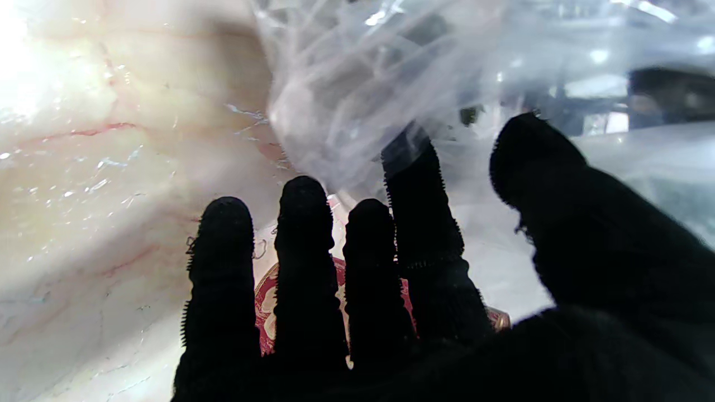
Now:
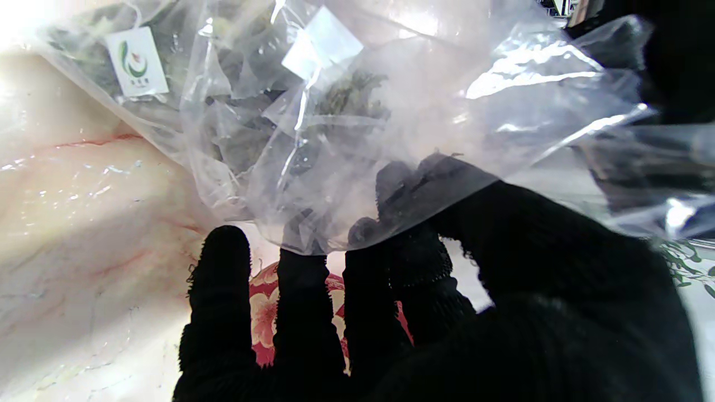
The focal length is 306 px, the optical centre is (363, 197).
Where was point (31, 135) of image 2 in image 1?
[14, 128]
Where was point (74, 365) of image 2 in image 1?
[86, 370]
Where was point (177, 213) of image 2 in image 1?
[183, 205]
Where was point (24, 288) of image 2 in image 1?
[24, 293]
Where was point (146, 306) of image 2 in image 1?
[158, 305]
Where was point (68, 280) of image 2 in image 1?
[71, 281]
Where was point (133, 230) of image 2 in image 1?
[137, 226]
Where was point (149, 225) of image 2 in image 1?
[154, 220]
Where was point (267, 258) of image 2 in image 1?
hidden
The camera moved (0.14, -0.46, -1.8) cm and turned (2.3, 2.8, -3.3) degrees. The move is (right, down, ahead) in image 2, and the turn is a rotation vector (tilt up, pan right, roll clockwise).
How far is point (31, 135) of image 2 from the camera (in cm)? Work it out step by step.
In image 1: (14, 128)
Lens distortion: too large to triangulate
Estimated depth ~ 13.9 cm
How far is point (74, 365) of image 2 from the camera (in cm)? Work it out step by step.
In image 1: (86, 370)
Lens distortion: small
With the camera's turn undone = (86, 370) rotated by (-2.3, -2.8, 3.3) degrees = (40, 378)
Disparity in x = 40 - 74 = -34 px
Pixels from centre = 40 - 363 = -323 px
Depth = (focal length * move right - pixels from centre * move ahead) / disparity = (306 * 0.14 - (-323) * (-1.8)) / (-34) = (42.84 - 581.4) / (-34) = -538.56 / (-34) = 15.8 cm
